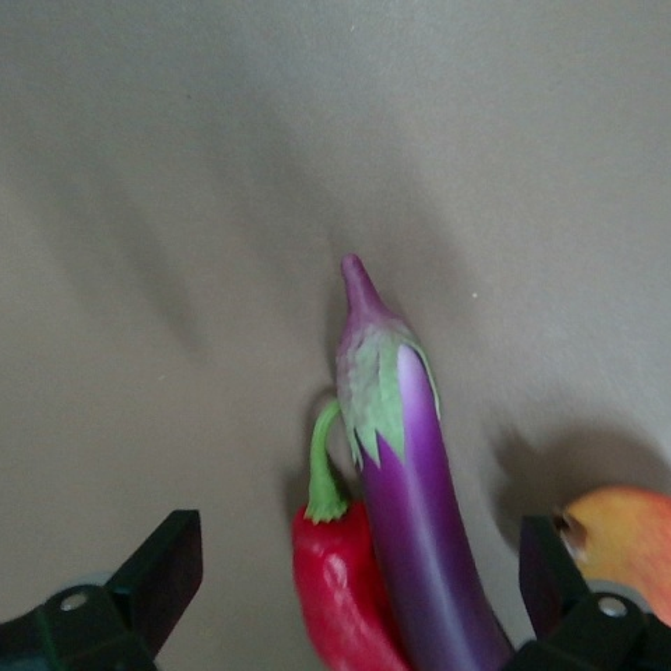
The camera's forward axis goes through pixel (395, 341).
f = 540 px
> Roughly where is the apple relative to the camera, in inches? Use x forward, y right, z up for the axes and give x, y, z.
[7.9, 3.5, -2.9]
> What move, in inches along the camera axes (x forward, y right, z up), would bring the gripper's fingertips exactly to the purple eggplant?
[1.2, 1.2, -1.6]
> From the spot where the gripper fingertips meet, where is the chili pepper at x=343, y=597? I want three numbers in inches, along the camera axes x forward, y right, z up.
[1.8, -0.4, -1.5]
